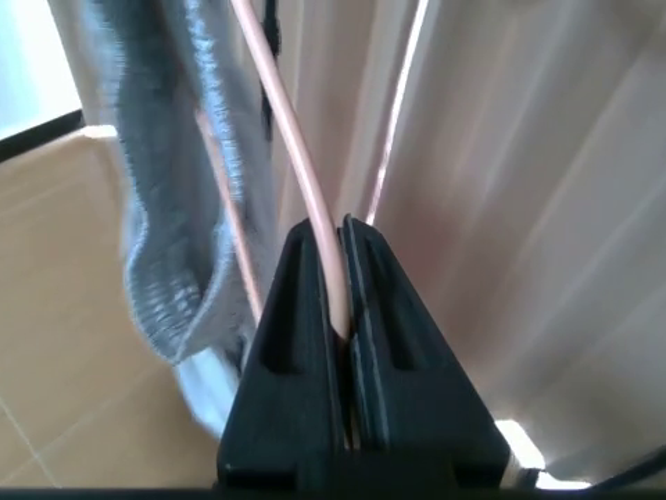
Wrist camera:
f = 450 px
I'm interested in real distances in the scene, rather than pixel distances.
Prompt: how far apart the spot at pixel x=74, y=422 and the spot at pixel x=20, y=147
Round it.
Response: 120 cm

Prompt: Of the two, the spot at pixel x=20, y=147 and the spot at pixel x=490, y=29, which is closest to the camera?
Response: The spot at pixel x=490, y=29

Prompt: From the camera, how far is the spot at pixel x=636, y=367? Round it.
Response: 78 cm

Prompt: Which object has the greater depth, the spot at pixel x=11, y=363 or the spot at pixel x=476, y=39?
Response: The spot at pixel x=11, y=363

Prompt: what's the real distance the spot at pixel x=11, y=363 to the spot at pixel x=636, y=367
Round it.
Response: 141 cm

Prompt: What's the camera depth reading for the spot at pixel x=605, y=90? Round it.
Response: 58 cm

